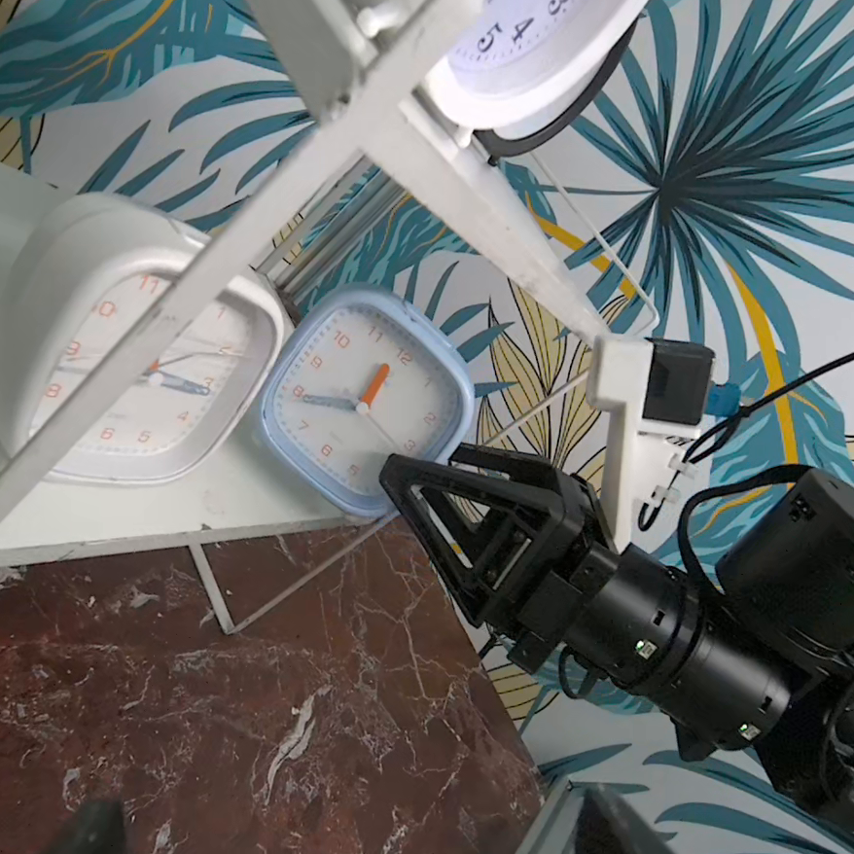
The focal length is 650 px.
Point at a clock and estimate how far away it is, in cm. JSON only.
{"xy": [368, 393], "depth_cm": 33.2}
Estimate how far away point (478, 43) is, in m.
0.189
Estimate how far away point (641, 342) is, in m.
0.280
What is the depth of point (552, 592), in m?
0.281
